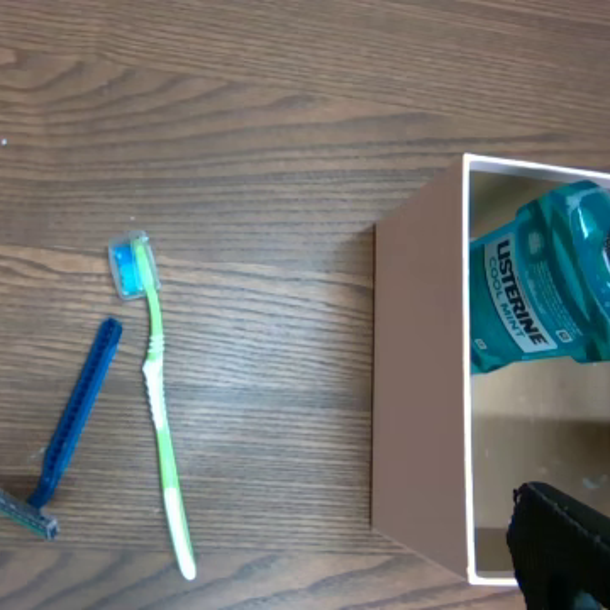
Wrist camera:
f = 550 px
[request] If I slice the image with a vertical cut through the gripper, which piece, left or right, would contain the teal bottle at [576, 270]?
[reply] right
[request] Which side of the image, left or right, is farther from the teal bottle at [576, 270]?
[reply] left
